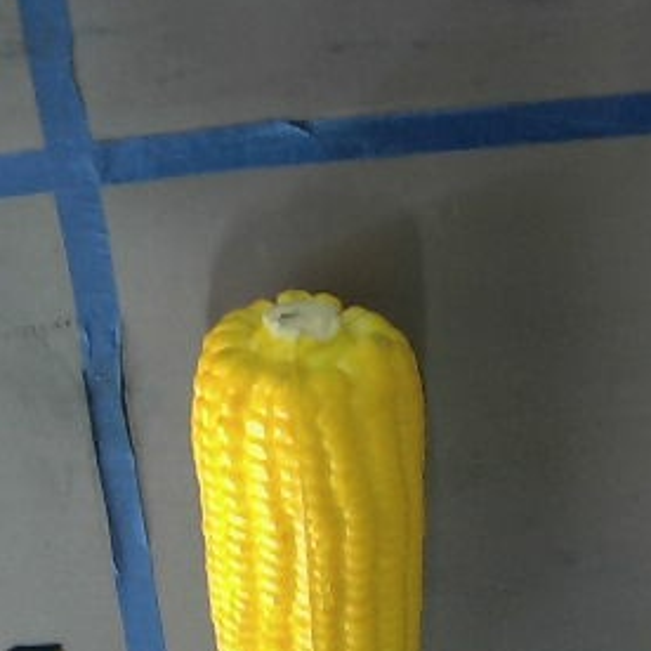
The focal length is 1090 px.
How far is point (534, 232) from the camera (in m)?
0.253
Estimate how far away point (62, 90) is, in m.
0.233
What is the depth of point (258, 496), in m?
0.225
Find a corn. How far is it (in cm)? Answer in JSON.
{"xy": [307, 423], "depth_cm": 21.8}
